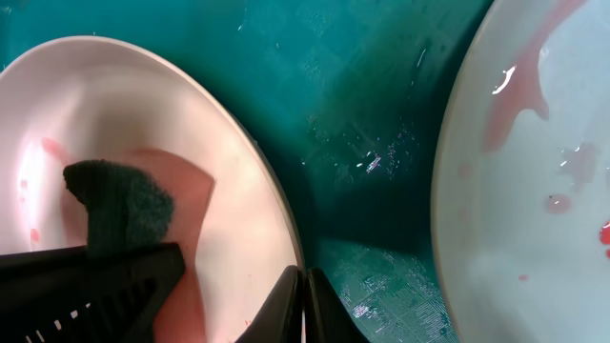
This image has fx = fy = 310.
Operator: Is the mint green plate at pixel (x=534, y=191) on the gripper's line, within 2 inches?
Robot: No.
